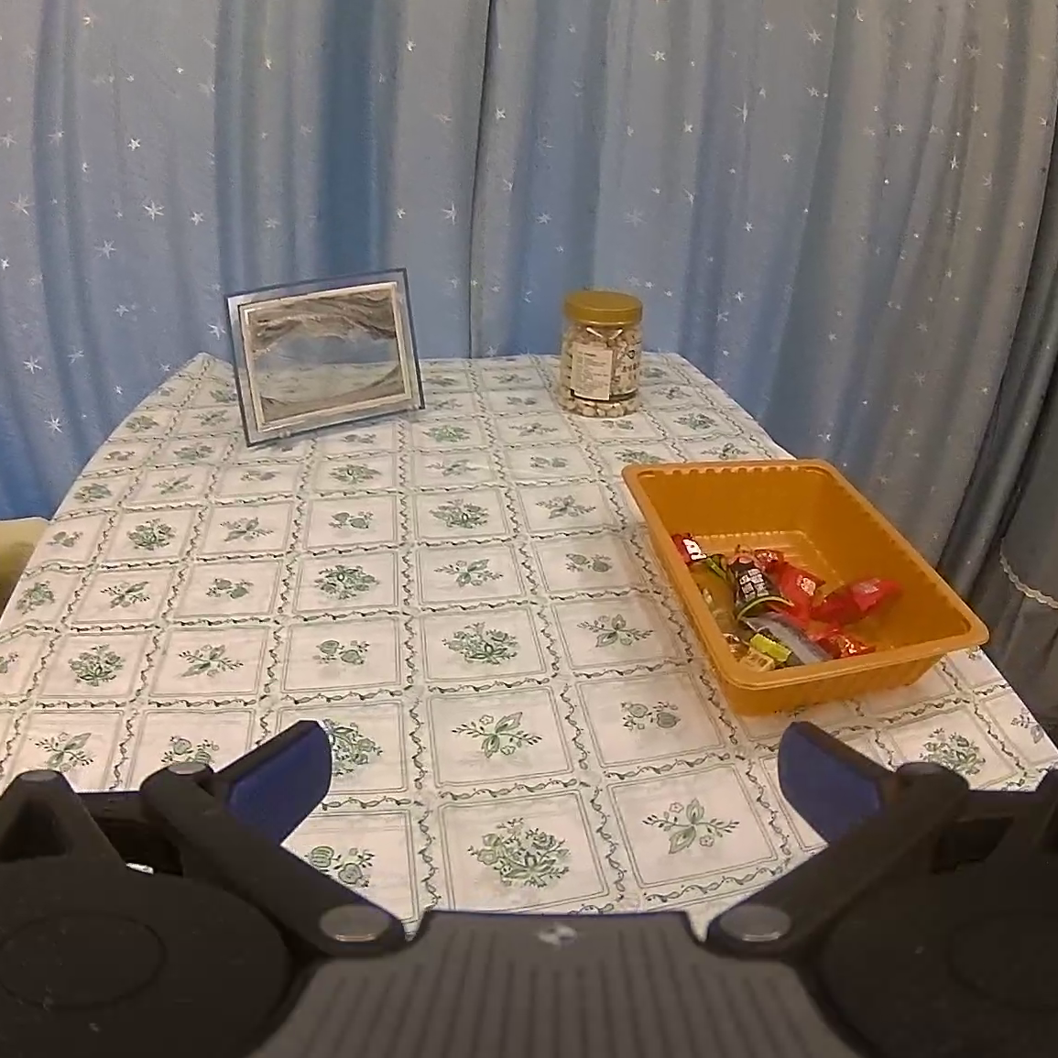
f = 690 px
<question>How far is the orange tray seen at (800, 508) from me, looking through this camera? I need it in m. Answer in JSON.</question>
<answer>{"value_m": 0.636}</answer>
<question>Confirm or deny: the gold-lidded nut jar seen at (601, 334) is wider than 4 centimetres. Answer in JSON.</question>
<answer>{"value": true}</answer>
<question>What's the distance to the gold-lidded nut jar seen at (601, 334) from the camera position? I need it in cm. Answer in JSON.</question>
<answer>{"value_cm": 78.3}</answer>
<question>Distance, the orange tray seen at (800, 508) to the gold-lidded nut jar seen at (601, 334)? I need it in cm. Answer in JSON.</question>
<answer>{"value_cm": 32.1}</answer>
